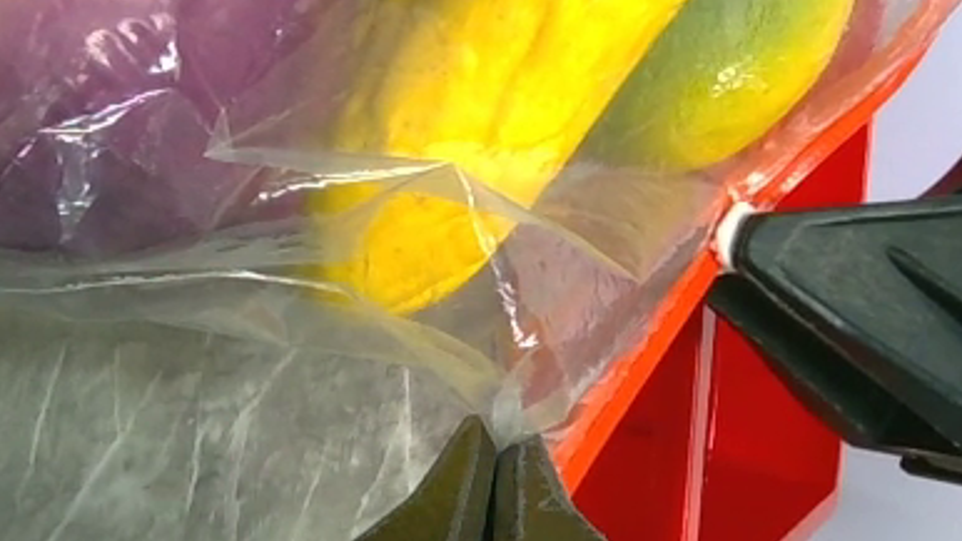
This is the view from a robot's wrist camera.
Q: If I'm looking through this camera, how far away is the green-yellow fruit at (756, 36)?
A) 19 centimeters B) 39 centimeters
A: A
Q: By how much, and which way, is the green-yellow fruit at (756, 36) off to the side of the gripper?
A) left by 5 centimeters B) right by 5 centimeters
A: B
